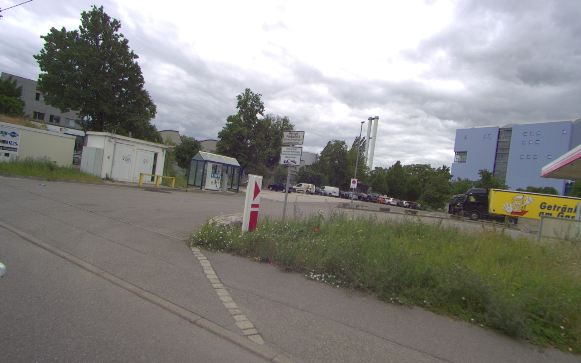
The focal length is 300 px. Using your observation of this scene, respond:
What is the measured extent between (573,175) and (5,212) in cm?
3349

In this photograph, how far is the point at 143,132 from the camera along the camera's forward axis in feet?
96.2

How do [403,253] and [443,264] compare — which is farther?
[443,264]

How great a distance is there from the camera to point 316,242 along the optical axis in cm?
571

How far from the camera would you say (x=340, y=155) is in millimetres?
70854

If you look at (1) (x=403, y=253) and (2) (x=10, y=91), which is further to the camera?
(2) (x=10, y=91)

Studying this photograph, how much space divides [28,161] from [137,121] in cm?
1184

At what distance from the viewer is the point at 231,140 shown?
43.1 m

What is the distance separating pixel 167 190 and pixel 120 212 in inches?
529

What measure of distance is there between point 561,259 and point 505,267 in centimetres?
133

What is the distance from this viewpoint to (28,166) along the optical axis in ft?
54.6

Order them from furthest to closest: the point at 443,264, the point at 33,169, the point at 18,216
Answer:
the point at 33,169, the point at 18,216, the point at 443,264

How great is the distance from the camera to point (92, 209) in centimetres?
916

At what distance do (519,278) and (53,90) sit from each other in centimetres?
3202

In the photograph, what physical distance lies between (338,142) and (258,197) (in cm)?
6683

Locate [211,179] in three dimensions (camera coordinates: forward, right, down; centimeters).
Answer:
(2669, -699, -12)

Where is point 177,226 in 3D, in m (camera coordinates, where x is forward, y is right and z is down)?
(8.17, -3.06, 1.18)

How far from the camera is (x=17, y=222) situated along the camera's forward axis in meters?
6.55

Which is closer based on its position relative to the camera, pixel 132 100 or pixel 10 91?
pixel 132 100

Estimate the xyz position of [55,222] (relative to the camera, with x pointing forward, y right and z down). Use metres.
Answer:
(6.96, -5.40, 0.91)

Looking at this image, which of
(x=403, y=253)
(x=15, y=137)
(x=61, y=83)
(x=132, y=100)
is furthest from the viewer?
(x=132, y=100)

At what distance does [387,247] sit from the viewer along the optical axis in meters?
5.41

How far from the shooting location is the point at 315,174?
63.2 metres
